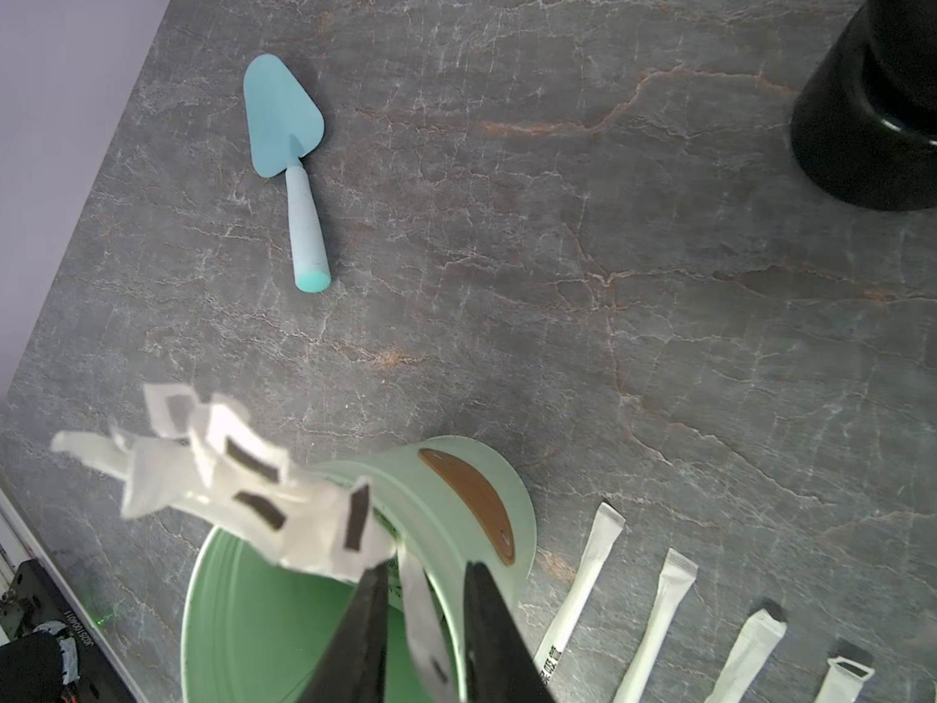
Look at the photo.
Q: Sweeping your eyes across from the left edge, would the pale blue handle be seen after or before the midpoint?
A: before
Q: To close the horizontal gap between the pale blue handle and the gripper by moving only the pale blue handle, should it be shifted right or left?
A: right
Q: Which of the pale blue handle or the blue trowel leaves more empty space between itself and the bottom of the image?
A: the blue trowel
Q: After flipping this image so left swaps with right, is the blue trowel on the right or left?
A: right
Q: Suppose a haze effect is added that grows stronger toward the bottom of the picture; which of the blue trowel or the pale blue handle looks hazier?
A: the pale blue handle
